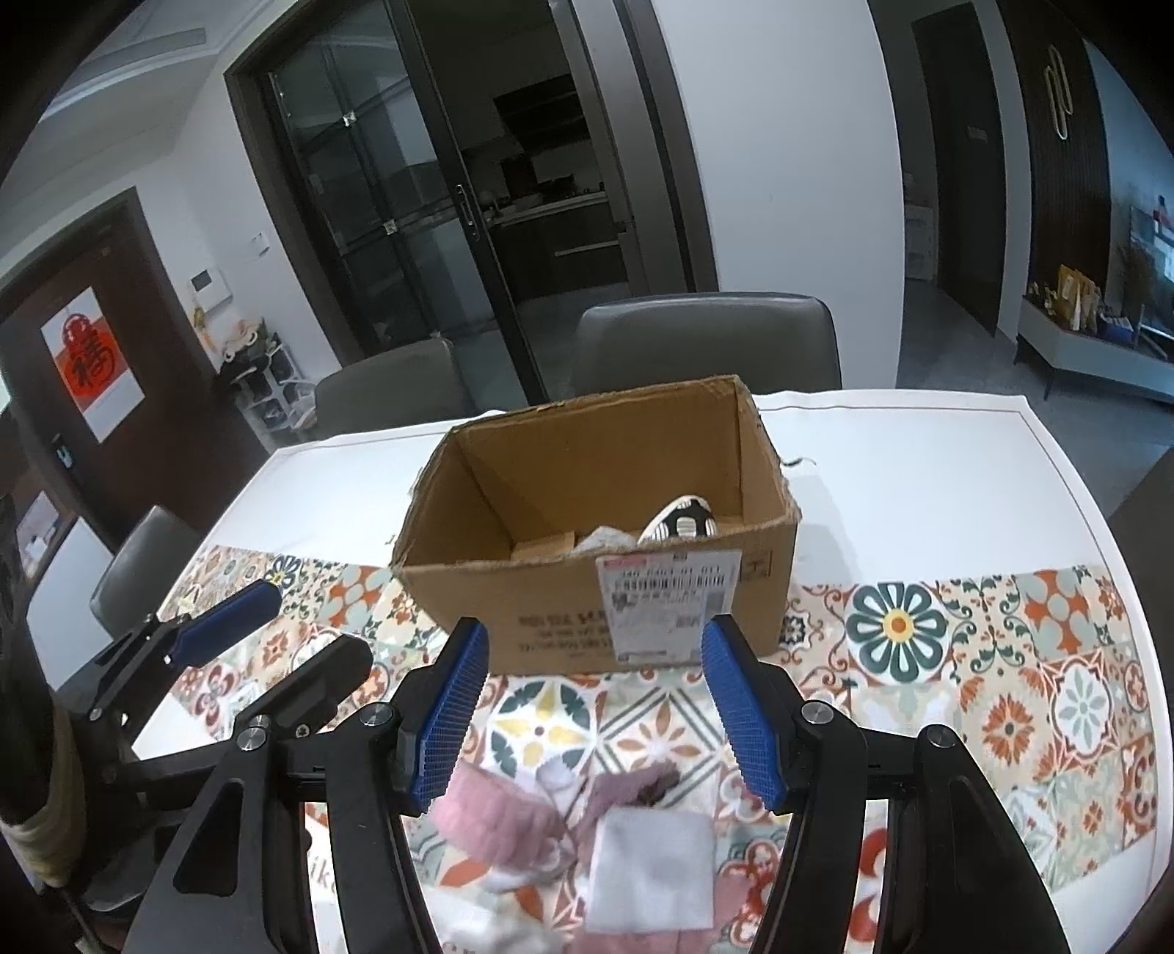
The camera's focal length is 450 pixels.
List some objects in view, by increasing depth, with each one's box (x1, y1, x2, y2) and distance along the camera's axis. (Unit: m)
1. white folded cloth: [585, 807, 715, 933]; 0.194 m
2. pink sock: [429, 760, 566, 871]; 0.212 m
3. black and white shoe: [638, 495, 718, 543]; 0.337 m
4. cardboard box: [393, 376, 801, 675]; 0.411 m
5. gray chair: [572, 293, 842, 395]; 0.525 m
6. gray chair: [316, 338, 475, 438]; 0.714 m

